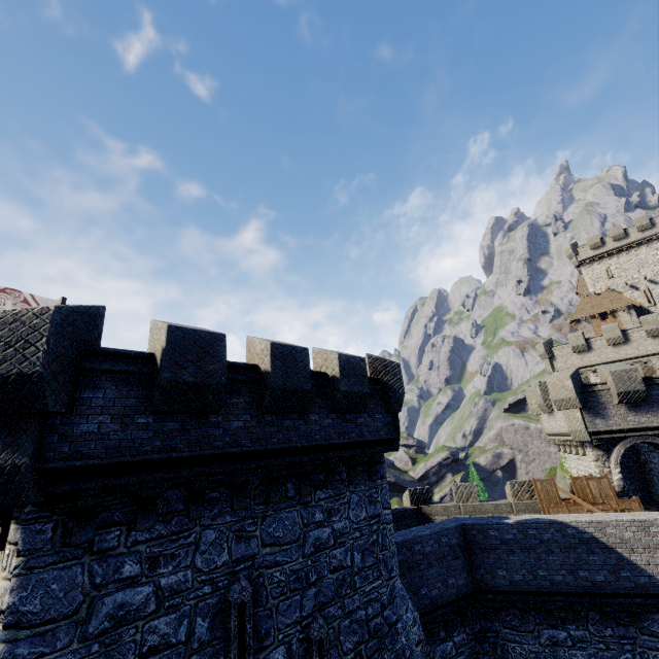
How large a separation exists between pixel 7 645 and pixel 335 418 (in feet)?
24.5

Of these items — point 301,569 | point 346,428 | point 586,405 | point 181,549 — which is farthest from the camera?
point 586,405

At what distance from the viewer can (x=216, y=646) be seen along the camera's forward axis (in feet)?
22.0

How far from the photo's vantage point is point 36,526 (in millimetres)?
5508

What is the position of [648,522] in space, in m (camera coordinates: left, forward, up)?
(-12.88, 13.32, -7.80)

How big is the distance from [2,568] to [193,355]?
447 cm

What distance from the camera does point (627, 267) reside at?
43.2m

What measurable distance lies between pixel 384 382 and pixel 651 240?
166ft

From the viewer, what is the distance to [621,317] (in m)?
41.1

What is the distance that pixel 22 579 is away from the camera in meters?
5.25

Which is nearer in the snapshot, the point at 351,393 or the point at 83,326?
the point at 83,326

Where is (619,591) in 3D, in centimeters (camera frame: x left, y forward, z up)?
(-1139, 1295, -1030)

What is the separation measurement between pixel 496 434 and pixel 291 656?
83464 mm

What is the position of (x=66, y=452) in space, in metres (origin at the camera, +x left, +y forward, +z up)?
(4.50, 5.64, -2.11)

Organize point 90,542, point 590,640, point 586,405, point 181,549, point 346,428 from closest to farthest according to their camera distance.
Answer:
point 90,542
point 181,549
point 346,428
point 590,640
point 586,405

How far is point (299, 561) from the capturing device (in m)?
8.46

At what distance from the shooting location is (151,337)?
298 inches

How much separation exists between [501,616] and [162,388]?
1708 centimetres

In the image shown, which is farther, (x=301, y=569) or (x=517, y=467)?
(x=517, y=467)

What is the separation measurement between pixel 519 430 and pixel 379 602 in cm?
7669

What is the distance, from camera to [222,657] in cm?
672

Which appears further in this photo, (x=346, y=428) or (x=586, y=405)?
(x=586, y=405)

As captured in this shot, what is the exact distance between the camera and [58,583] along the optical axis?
5457 mm
